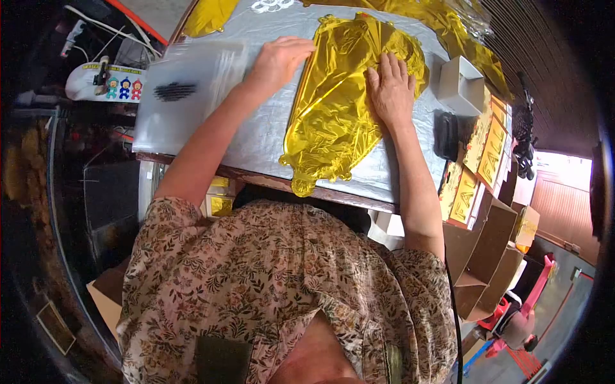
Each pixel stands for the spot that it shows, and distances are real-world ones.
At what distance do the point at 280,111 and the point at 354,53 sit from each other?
0.659ft

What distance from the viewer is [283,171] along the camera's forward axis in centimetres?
35.3

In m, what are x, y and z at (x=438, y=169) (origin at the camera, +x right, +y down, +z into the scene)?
(0.307, -0.049, 0.370)

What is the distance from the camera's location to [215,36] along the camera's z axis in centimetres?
30.6

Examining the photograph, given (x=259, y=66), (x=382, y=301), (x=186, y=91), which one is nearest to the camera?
(x=382, y=301)

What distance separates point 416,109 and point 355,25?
232 mm

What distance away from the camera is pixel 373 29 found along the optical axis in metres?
0.313

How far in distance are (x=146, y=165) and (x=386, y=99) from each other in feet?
4.058

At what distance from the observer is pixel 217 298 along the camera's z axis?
0.170m

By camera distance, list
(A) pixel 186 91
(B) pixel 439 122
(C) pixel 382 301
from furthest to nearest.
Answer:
(B) pixel 439 122 → (A) pixel 186 91 → (C) pixel 382 301

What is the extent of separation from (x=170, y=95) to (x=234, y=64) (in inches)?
5.91

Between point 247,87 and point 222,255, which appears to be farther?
point 247,87

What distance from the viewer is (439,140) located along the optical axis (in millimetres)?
354

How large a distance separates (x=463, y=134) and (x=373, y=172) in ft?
0.860

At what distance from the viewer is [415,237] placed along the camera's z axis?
310 millimetres

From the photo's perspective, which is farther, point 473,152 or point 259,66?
point 473,152

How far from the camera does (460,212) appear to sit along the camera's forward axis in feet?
1.220

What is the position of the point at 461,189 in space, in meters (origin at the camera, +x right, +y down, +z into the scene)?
(0.381, -0.005, 0.365)

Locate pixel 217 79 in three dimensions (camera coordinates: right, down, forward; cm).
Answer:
(-16.5, -21.4, 30.8)

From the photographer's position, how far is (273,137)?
351mm

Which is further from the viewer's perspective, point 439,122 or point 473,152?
point 439,122

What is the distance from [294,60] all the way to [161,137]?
0.304m

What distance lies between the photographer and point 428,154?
365mm
